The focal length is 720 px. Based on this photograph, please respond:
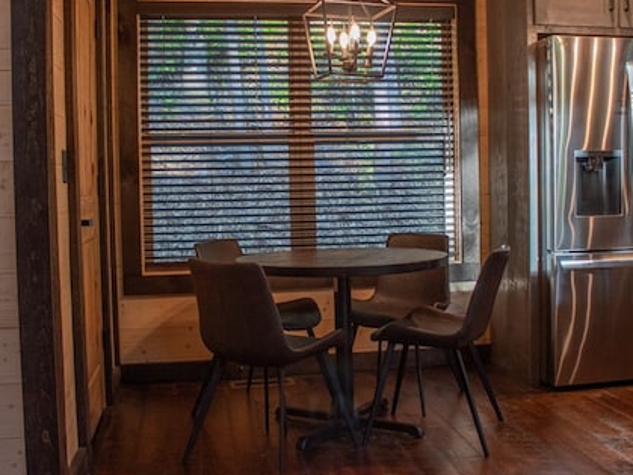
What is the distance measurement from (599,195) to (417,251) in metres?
1.16

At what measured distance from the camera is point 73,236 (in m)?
2.58

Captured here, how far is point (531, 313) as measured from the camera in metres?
3.80

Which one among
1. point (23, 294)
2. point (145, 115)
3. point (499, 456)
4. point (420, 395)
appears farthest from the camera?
point (145, 115)

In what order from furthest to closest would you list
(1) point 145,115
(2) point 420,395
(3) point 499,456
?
(1) point 145,115 > (2) point 420,395 > (3) point 499,456

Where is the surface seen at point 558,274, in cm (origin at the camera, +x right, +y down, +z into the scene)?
(125, 19, 369)

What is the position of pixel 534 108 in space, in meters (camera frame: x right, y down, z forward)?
(1.14, -0.67, 3.71)

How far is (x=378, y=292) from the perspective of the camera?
3798mm

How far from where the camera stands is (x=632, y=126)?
3.69m

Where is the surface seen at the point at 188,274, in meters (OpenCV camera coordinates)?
(-0.71, 0.21, 4.10)

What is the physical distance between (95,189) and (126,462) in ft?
4.16

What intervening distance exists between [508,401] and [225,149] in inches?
80.0

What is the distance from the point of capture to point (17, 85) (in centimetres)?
218

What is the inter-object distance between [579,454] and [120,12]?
10.4 ft

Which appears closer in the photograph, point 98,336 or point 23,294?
point 23,294

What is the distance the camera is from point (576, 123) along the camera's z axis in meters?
3.65

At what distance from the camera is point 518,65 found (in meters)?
3.81

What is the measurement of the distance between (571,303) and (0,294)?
270cm

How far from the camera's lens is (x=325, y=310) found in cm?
423

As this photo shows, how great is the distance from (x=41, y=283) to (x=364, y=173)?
7.63 ft

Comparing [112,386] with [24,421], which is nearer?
[24,421]

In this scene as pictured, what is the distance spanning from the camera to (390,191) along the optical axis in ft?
13.9

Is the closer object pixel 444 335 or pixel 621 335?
pixel 444 335
